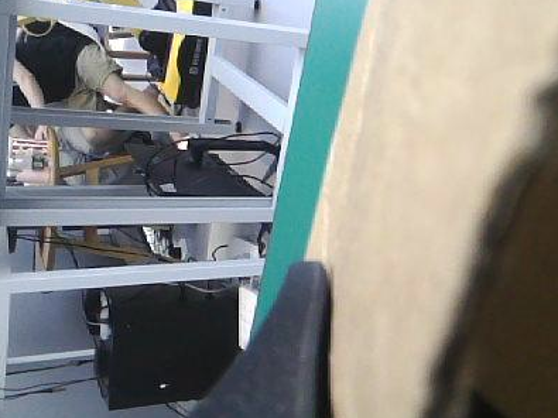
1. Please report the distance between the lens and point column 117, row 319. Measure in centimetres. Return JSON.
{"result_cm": 265.3}
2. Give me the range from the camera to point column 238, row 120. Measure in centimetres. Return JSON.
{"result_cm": 339.0}
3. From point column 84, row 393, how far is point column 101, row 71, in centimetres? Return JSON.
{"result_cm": 178.7}
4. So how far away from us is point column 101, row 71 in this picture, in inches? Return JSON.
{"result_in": 154.0}
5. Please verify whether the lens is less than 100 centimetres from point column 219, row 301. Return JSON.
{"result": false}
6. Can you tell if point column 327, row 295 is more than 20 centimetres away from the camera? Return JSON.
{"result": false}
